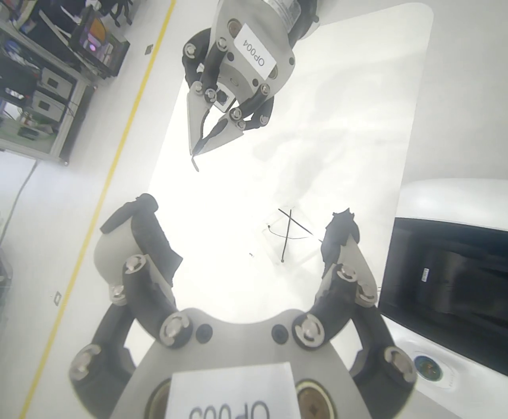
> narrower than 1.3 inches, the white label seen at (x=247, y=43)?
yep
